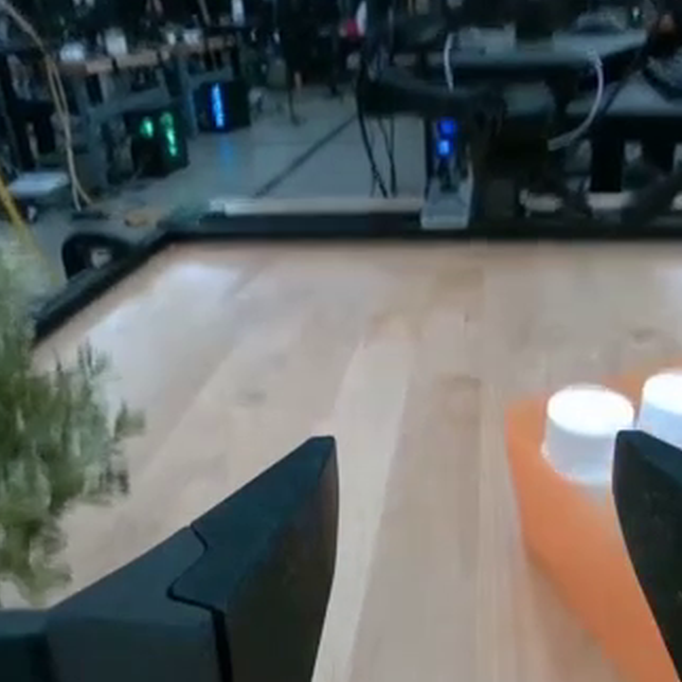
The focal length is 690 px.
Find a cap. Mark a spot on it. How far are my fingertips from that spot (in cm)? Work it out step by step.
Where the fingertips would meet: pixel (471, 455), depth ≈ 11.0 cm
Cap: pixel (587, 409), depth ≈ 27.8 cm
Forward = object depth - fingertip depth = 27.8 - 11.0 = 16.8 cm
Right of the fingertips ≈ 6.3 cm
Down from the fingertips ≈ 1.1 cm
Total distance = √(forward² + right² + down²) = √(16.8² + 6.3² + 1.1²) = 18.0 cm
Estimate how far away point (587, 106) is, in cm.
113.2
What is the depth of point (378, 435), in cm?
40.8
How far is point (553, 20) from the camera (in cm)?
53.8
